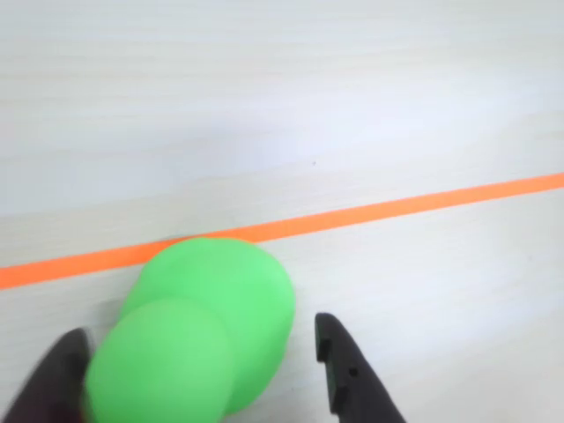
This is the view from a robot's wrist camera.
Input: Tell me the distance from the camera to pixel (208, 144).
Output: About 6.8 inches.
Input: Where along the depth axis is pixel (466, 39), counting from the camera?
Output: About 9.9 inches.
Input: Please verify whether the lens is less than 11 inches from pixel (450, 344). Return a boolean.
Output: True
